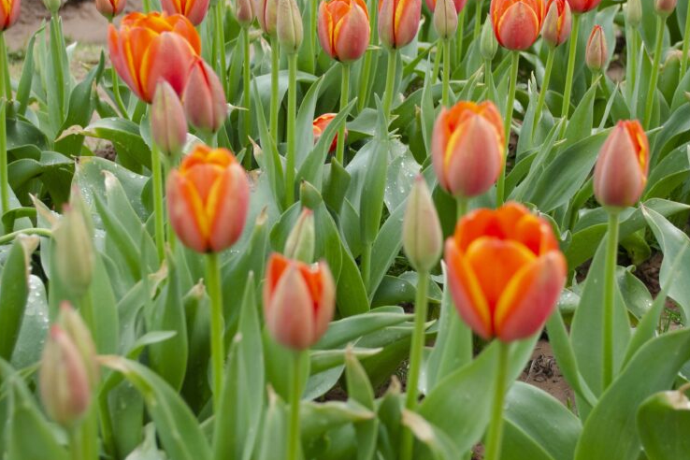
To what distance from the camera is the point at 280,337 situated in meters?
1.15

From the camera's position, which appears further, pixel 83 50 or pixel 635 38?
pixel 83 50

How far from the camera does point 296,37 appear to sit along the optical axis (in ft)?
6.93

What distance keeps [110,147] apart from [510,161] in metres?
1.33

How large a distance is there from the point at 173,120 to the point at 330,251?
2.40ft

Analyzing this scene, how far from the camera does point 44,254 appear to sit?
6.71 ft

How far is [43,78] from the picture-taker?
9.69ft

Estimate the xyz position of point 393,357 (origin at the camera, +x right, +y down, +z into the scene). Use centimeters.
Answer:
(10, 25, 210)

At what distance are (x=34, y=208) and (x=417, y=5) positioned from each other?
95 centimetres

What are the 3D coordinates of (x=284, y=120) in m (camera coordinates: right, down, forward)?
(-0.17, -0.31, 2.96)

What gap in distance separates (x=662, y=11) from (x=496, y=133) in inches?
62.0

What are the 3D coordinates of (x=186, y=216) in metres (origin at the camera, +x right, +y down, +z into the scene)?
(-0.18, -0.02, 1.22)

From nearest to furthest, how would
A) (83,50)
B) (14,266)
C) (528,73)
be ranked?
(14,266)
(528,73)
(83,50)

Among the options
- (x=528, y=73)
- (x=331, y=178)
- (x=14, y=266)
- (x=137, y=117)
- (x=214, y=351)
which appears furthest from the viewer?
(x=528, y=73)

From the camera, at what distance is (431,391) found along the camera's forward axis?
1444mm

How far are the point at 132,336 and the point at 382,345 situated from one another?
21.0 inches

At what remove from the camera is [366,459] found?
4.62 feet

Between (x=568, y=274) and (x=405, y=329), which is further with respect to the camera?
(x=568, y=274)

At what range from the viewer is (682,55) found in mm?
3040

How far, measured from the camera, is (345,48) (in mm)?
2221

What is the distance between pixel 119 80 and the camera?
309 centimetres

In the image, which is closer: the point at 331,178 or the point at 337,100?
the point at 331,178

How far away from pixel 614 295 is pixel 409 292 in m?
0.71
